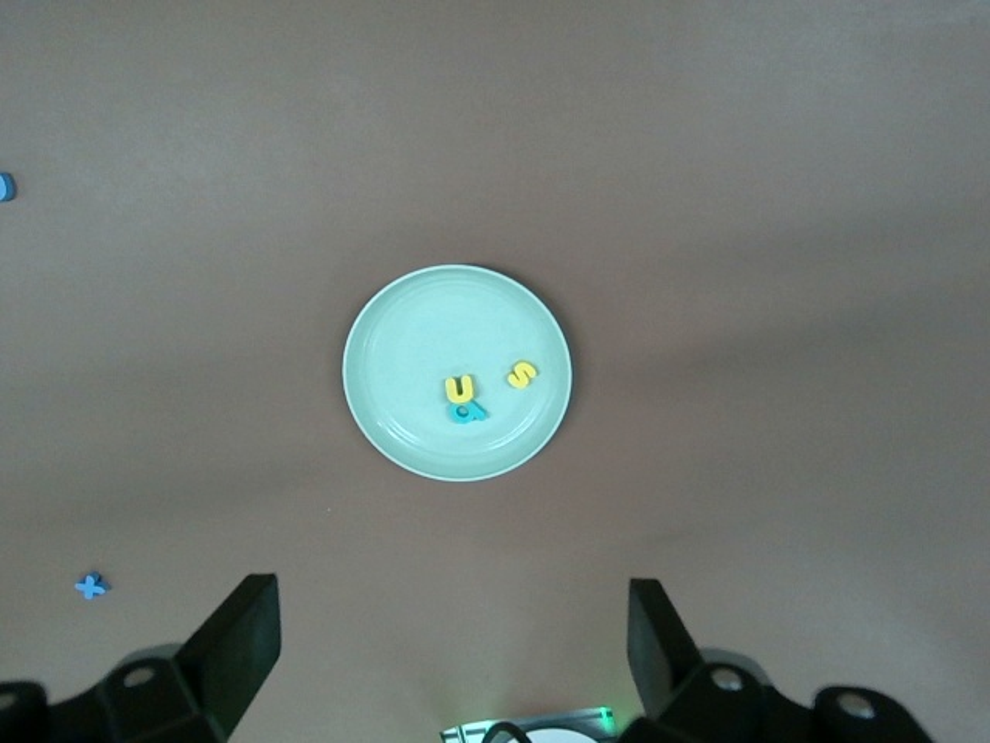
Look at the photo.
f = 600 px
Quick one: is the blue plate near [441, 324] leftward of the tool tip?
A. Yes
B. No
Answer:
A. Yes
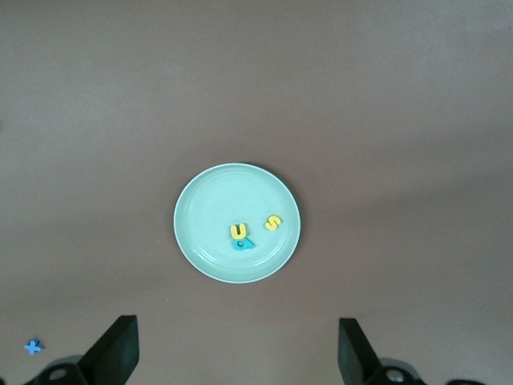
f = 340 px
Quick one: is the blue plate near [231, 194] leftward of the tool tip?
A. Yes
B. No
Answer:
A. Yes
